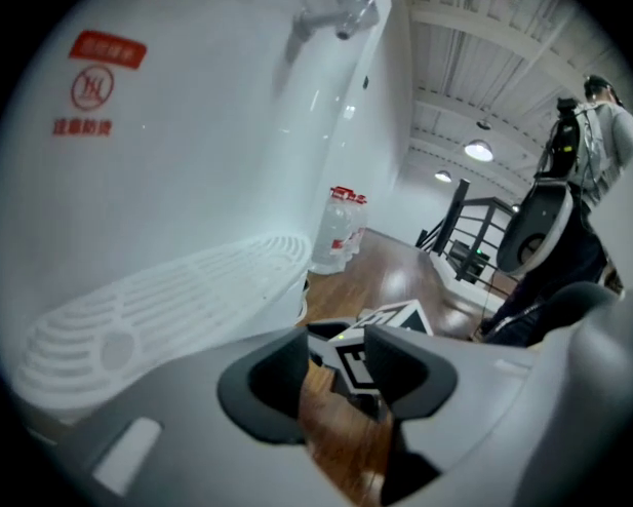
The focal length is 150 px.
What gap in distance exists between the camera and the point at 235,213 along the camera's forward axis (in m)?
0.11

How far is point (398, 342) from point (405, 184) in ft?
17.47

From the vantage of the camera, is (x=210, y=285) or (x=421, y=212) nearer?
(x=210, y=285)

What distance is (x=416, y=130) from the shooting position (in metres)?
3.27

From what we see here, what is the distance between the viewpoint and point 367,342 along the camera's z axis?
0.10 meters

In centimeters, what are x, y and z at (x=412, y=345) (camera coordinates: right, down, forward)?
(5.1, 5.0, 6.7)

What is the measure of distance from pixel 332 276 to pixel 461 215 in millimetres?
2148

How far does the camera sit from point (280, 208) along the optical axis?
0.482 feet

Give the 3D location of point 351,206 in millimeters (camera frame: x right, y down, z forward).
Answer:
(212, -286, 899)

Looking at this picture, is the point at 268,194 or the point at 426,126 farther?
the point at 426,126

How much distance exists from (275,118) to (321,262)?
32.76 inches

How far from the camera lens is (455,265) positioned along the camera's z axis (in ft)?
4.35

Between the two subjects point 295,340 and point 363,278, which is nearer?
point 295,340

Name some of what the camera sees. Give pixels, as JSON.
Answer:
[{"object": "person", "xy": [598, 124]}, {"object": "grille", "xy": [167, 298]}]

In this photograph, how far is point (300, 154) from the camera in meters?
0.13

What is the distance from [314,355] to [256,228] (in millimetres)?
154

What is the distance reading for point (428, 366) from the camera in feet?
0.16

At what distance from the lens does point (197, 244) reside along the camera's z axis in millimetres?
90
